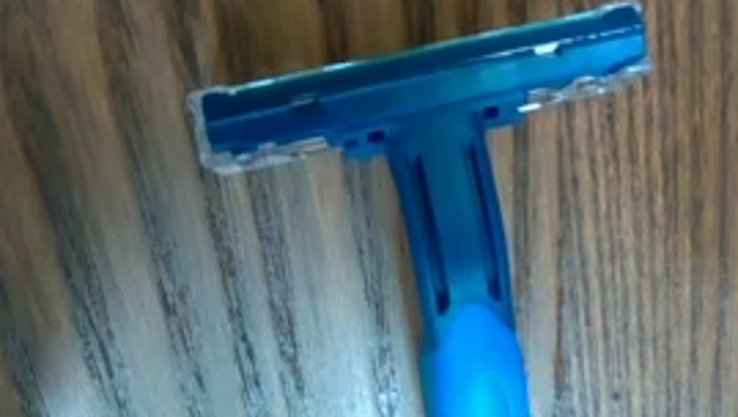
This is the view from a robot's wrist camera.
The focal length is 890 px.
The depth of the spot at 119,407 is 10.6 cm.
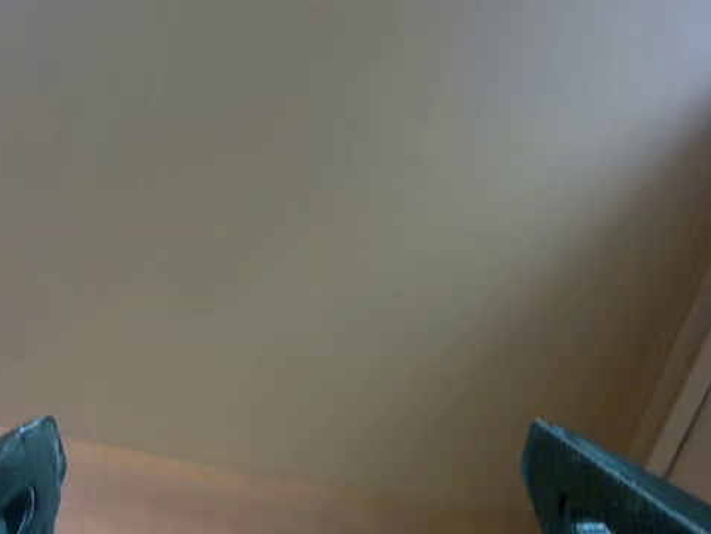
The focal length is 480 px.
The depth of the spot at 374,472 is 69.1 cm.
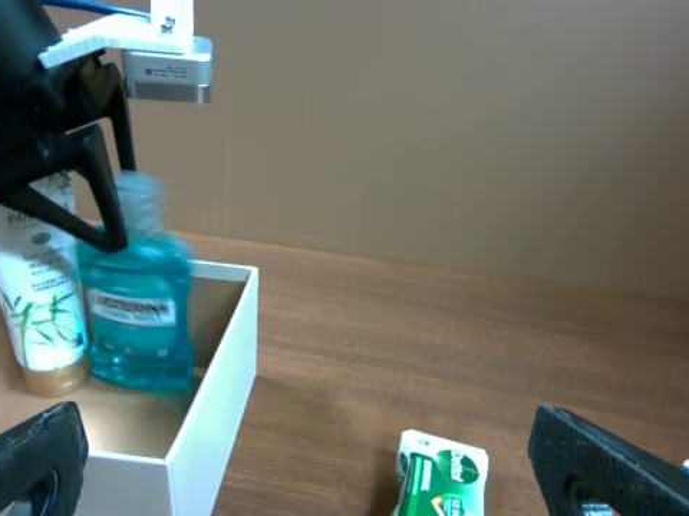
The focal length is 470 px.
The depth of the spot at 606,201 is 57.4 cm.
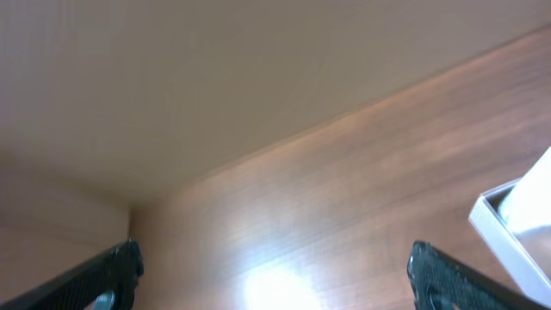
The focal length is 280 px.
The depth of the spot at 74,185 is 65.6 cm.
